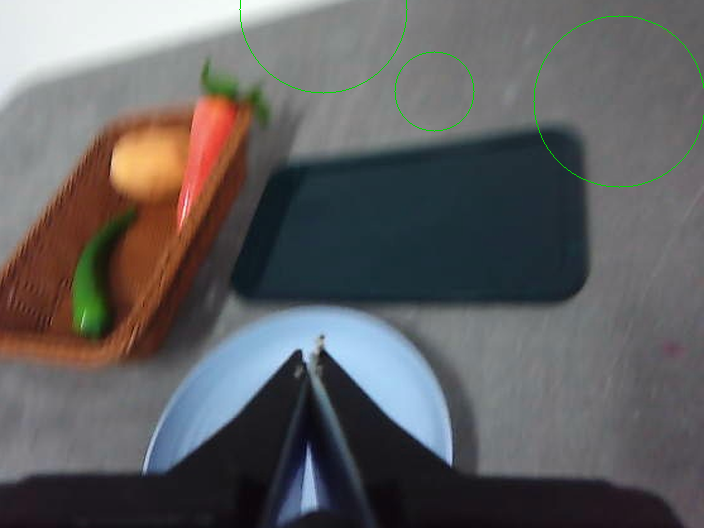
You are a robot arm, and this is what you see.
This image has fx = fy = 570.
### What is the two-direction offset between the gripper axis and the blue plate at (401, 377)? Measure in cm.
right: 5.9, down: 13.1

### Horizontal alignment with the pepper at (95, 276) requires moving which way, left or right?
left

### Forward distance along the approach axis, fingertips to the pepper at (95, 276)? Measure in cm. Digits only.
34.8

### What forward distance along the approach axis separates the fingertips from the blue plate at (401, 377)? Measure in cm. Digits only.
19.4

